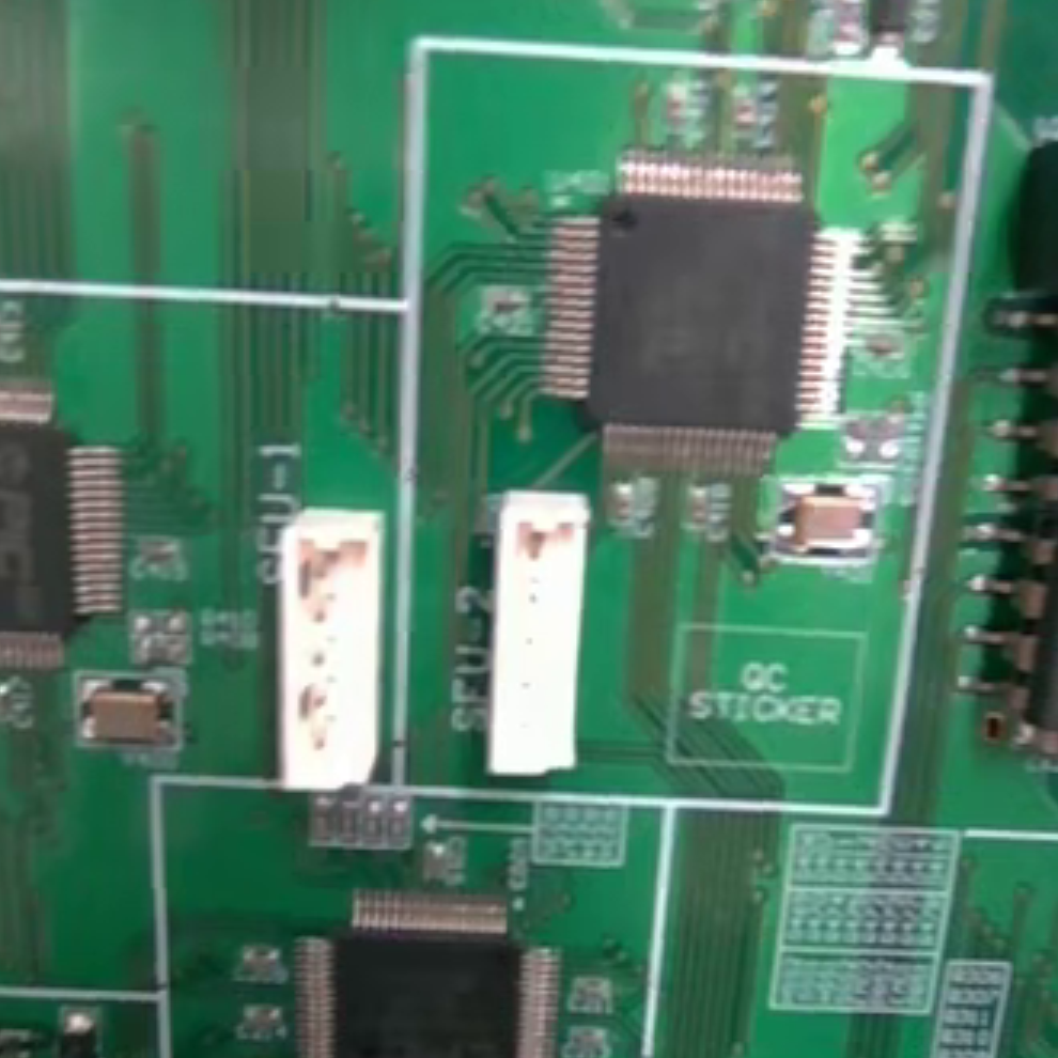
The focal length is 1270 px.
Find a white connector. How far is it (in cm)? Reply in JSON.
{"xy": [540, 572], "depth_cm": 5.8}
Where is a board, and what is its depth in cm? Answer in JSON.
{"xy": [181, 129], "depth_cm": 5.5}
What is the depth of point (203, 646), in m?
0.06
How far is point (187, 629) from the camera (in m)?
0.06
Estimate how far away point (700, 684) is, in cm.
6.3
